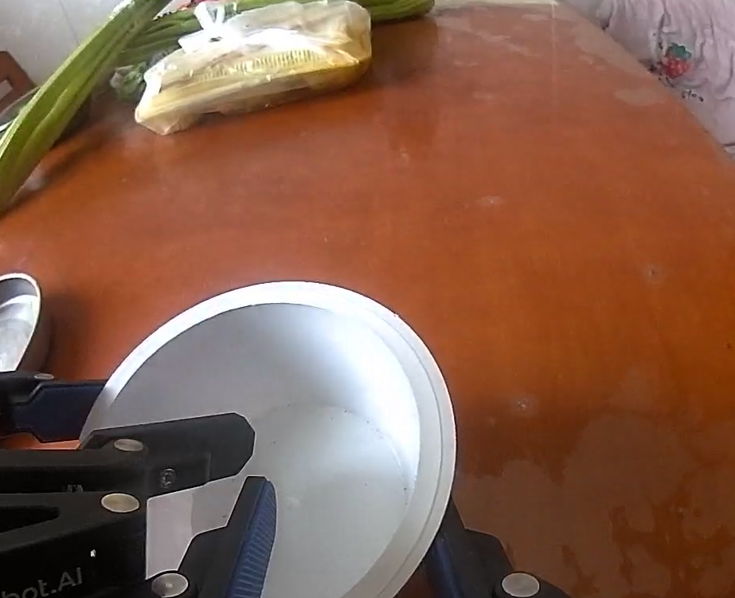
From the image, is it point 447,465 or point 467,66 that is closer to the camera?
point 447,465

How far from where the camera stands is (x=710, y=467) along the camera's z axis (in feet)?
0.465

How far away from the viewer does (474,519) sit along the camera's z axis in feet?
0.485

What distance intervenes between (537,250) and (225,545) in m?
0.198

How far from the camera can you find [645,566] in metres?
0.124

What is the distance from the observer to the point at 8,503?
2.30 inches

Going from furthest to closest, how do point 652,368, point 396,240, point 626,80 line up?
point 626,80
point 396,240
point 652,368

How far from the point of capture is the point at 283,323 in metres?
0.151

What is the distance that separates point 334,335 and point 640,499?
0.390 ft

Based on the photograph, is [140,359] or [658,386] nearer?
[140,359]

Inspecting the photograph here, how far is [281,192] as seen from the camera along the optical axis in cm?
30.2

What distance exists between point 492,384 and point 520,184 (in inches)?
5.47

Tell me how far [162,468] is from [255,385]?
2.35 inches

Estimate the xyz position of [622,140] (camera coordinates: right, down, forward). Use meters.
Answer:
(0.175, -0.114, 0.297)

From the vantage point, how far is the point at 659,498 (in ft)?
0.456

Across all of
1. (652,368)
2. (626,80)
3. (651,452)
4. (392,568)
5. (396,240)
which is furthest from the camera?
(626,80)

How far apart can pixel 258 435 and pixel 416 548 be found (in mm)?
83

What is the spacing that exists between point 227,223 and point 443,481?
9.14 inches

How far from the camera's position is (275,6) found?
1.393 feet

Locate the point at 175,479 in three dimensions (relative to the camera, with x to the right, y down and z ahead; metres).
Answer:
(-0.046, 0.043, 0.106)

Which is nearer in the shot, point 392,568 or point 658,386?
point 392,568

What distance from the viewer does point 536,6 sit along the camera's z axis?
22.49 inches

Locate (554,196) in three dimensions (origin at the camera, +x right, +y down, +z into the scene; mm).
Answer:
(105, -60, 260)
